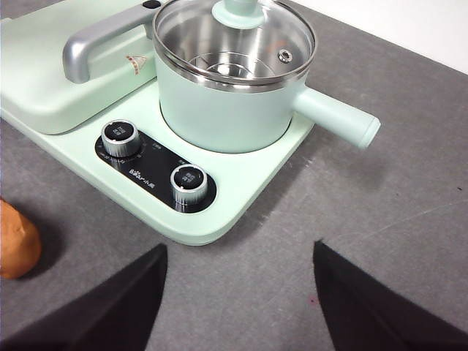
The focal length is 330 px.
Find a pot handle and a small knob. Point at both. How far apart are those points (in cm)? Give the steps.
Pot handle: at (348, 122), depth ≈ 30.2 cm
Small knob: at (121, 138), depth ≈ 31.1 cm
Gap in the image plane ≈ 21.1 cm
Depth gap = 31.1 − 30.2 = 0.9 cm
Straight-line distance = √(gap in the image plane² + depth gap²) = √(21.1² + 0.9²) = 21.1 cm
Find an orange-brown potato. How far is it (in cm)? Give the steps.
Position in the image: (20, 243)
Opposite edges: (20, 213), (20, 276)
Apparent size = 276 − 213 = 63 px
Physical size ≈ 5.3 cm
Distance from the camera = focal length × physical size ÷ apparent size = 330 × 5.3 ÷ 63 = 27.8 cm
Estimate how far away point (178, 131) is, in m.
0.345
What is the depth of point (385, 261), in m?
0.350
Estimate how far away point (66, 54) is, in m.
0.312
